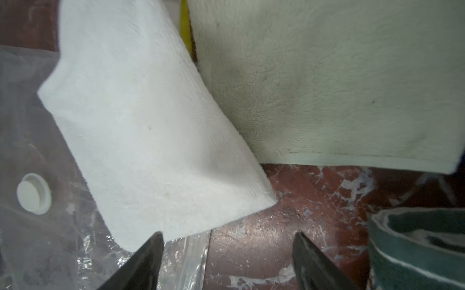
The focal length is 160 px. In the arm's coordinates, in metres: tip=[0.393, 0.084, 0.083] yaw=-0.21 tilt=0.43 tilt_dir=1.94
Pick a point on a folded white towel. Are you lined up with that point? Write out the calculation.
Folded white towel: pixel (151, 131)
Where the gripper would land: (240, 207)
Gap right in the picture ≈ -0.071 m
Gap up in the picture ≈ 0.056 m
Picture right, in the arm's axes = (cos(yaw), sin(yaw)) = (cos(-0.21), sin(-0.21)) = (0.978, -0.208)
Picture up, in the arm's axes = (-sin(yaw), cos(yaw)) = (0.208, 0.978)
Move = gap right × picture right + gap up × picture up = -0.071 × (0.978, -0.208) + 0.056 × (0.208, 0.978) = (-0.058, 0.070) m
Target = tip + move = (0.393, 0.084) + (-0.058, 0.070) = (0.335, 0.154) m
Distance to move = √((-0.058)² + 0.070²) = 0.091 m
Lined up (within 0.02 m)? 0.091 ≥ 0.02, so no
